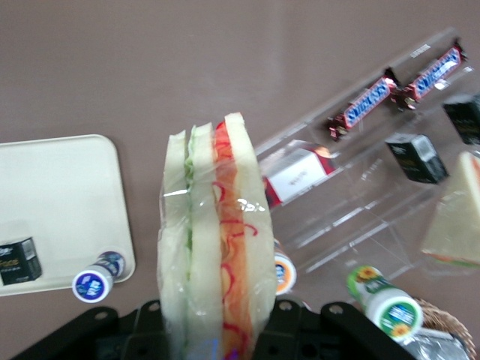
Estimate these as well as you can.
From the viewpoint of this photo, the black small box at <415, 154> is 380 mm away.
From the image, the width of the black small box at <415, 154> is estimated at 51 mm.
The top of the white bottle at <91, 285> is 86 mm above the table.
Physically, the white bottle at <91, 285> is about 90 mm in length.
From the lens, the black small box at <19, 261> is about 485 mm away.
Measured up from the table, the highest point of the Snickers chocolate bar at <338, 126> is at 51 mm.
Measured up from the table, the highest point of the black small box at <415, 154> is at 145 mm.
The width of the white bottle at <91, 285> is 48 mm.
